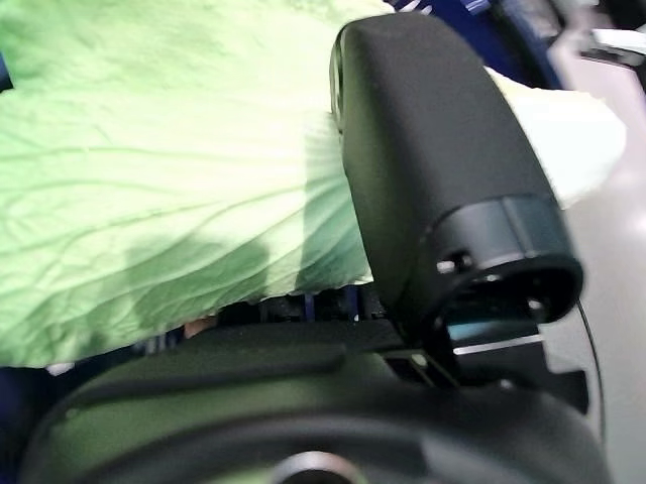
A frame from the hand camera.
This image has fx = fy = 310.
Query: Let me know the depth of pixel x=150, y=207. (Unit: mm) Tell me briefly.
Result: Depth: 100 millimeters.
